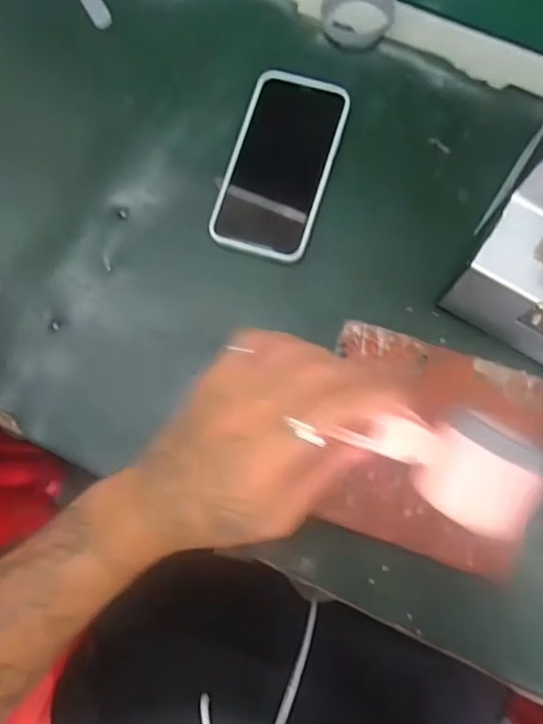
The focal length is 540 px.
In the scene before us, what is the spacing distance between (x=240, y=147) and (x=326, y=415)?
0.247 metres

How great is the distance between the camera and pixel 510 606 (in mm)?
401

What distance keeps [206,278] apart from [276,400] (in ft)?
0.561

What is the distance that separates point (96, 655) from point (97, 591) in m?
0.190

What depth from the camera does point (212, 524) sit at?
288mm

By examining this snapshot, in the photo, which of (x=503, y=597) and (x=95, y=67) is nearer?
(x=503, y=597)

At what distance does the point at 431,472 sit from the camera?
0.952 feet

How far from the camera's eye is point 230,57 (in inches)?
17.48

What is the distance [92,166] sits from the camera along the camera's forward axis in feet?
1.472

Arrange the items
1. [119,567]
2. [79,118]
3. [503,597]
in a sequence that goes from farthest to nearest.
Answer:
[79,118] > [503,597] > [119,567]

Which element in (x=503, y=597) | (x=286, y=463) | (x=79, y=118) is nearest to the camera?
(x=286, y=463)

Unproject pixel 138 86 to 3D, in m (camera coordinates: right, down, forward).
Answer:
(-0.110, -0.228, 0.457)

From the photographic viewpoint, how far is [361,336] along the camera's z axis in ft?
1.171

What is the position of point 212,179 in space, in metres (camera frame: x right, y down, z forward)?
(-0.045, -0.140, 0.422)

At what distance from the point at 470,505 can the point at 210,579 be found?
28.0 cm

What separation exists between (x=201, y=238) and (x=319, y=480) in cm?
21.4

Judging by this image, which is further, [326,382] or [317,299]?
[317,299]

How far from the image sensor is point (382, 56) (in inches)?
17.16

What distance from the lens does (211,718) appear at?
43.0cm

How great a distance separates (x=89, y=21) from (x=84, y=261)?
0.691ft

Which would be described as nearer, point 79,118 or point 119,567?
point 119,567

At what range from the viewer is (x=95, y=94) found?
1.507 feet

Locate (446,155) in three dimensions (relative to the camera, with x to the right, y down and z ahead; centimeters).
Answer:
(13.5, -15.9, 42.8)
